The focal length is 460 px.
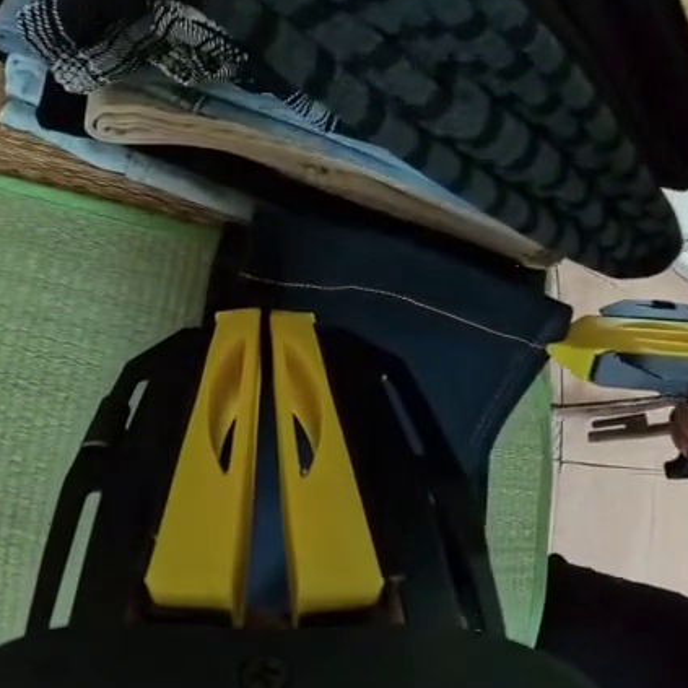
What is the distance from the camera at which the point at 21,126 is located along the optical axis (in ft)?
0.863

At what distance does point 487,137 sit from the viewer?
8.41 inches

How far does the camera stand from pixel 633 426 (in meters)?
1.369

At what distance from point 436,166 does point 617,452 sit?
1840 millimetres

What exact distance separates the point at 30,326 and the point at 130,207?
0.115 meters

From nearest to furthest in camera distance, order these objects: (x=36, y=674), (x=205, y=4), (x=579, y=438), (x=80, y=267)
(x=36, y=674)
(x=205, y=4)
(x=80, y=267)
(x=579, y=438)

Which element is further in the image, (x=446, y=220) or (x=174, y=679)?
(x=446, y=220)

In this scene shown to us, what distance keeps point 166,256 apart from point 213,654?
0.305 meters

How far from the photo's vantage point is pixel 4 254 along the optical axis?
256mm

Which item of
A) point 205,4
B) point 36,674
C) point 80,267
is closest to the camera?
point 36,674

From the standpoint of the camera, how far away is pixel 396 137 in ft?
0.683

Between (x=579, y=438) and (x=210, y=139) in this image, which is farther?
(x=579, y=438)

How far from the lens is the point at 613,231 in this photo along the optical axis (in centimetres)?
29.7

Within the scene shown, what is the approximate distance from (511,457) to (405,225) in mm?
233

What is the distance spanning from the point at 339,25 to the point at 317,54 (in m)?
0.016

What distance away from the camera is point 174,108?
0.224 m

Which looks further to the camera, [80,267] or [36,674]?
[80,267]

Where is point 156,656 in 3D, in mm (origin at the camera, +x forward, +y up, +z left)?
(47, -40, 22)

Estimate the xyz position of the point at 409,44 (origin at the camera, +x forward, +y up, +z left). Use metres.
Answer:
(0.180, 0.133, -0.034)

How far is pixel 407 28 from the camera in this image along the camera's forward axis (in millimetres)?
172

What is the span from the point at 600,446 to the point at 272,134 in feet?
5.800

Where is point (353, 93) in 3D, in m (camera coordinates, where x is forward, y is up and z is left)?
(0.189, 0.112, -0.007)

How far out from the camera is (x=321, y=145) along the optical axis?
25.8 cm
